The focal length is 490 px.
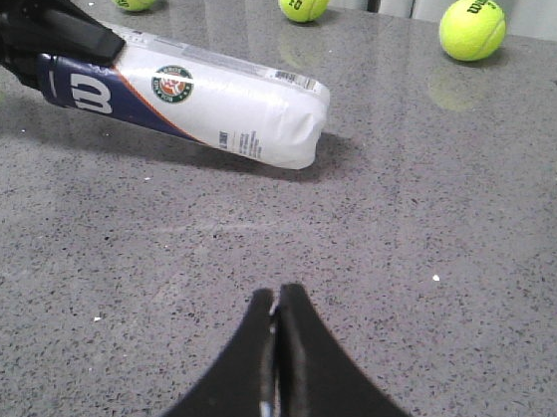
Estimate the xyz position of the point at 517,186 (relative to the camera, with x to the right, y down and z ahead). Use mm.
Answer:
(185, -17, 382)

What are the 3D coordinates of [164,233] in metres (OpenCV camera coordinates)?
(-0.080, 0.017, 0.346)

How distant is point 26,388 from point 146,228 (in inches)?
4.89

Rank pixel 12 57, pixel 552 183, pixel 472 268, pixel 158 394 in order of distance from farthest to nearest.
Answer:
pixel 552 183, pixel 12 57, pixel 472 268, pixel 158 394

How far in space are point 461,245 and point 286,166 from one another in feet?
0.444

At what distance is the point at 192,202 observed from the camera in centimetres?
37.0

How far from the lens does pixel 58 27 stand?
0.332m

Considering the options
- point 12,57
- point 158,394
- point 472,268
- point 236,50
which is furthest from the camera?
point 236,50

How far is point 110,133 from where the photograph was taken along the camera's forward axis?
43.8cm

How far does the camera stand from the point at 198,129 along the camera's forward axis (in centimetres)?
35.7

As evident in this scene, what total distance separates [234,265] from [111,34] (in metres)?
0.181

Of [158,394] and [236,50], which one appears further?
[236,50]

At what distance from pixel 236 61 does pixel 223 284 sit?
0.170 metres

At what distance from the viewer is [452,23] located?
512mm

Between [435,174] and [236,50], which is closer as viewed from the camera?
[435,174]

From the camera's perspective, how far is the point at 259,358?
0.269 feet

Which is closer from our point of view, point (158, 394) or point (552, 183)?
point (158, 394)

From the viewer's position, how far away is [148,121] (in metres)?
0.359

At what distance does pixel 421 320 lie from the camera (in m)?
0.292

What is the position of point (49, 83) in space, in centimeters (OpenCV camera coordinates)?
(-16.3, -8.9, 34.9)

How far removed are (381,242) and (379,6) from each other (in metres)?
0.442

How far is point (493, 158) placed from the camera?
408mm

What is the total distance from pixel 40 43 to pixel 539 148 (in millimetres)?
399
